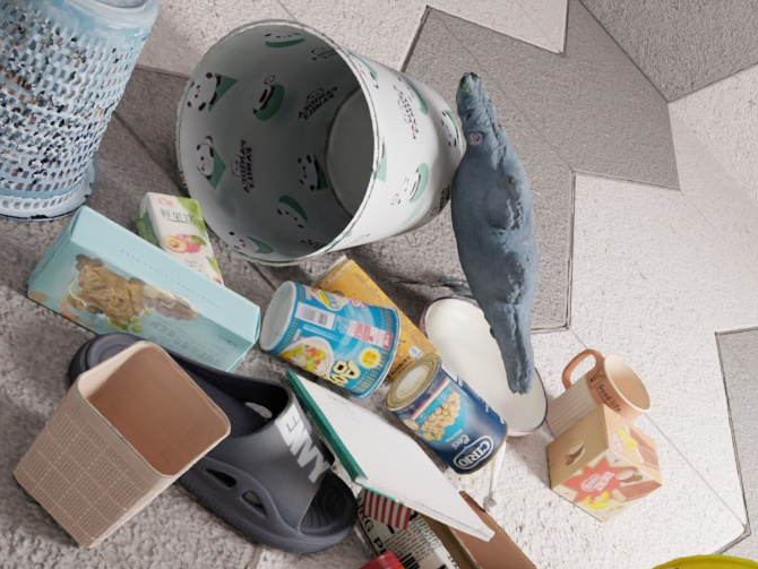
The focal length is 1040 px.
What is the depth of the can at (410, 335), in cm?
109.4
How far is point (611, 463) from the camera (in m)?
1.186
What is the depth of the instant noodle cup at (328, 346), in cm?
99.9
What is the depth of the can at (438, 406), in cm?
105.6
